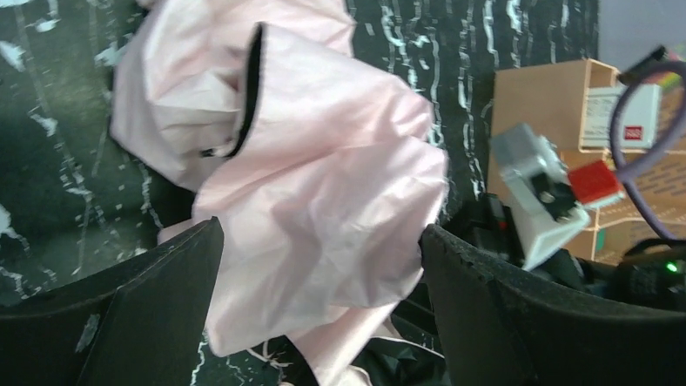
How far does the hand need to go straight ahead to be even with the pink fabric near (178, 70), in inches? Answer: 2.5 in or so.
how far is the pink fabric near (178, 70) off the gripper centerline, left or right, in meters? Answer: From here, 0.063 m left.
